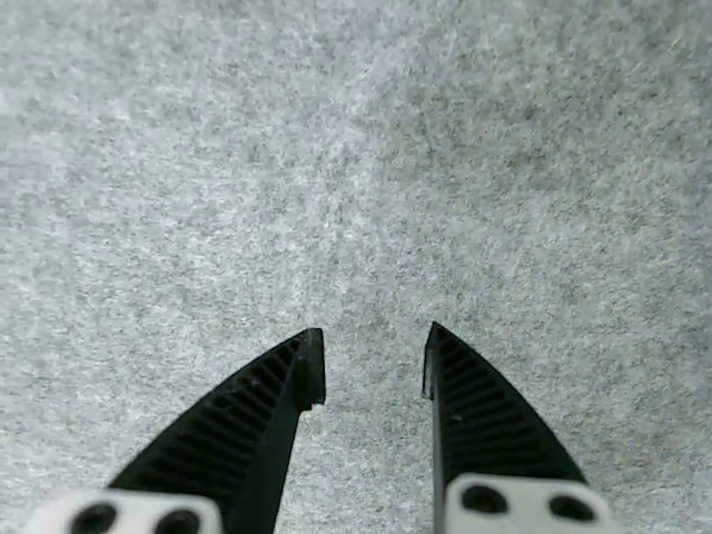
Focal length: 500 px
Compute the depth of the spot at (320, 231) in camera coordinates. [centimeters] No need to be exact. Say it as you would aloud. Seventeen centimetres.
Of the spot at (555, 516) and the spot at (106, 89), is the latter farther from the camera? Yes.
What is the depth value of the spot at (494, 207), in centimeters? No need to be exact. Say it as you would aloud. Seventeen centimetres.
Guess how far the spot at (149, 239) is from the lens. [centimeters] No need to be exact. Say it as you would aloud. Seventeen centimetres.
